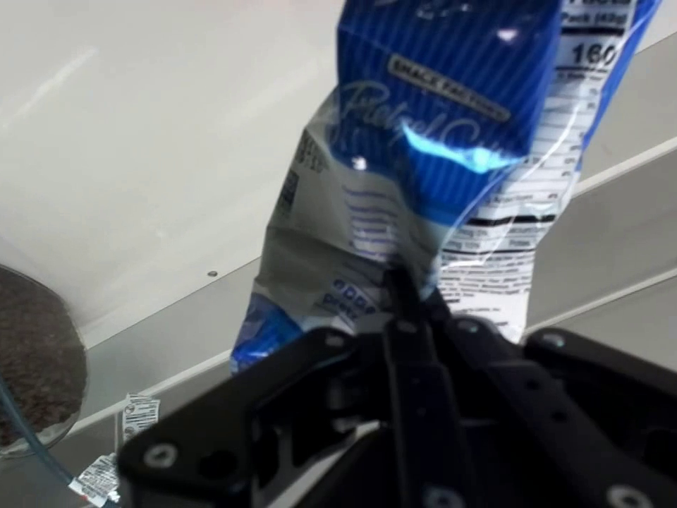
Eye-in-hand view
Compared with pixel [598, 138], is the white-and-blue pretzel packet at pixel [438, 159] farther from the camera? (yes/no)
no
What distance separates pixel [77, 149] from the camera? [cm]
44.0 cm
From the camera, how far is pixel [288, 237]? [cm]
15.7 cm
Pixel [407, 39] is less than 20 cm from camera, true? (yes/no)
yes
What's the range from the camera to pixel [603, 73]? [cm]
12.0 cm
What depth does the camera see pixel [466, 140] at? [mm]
120 mm
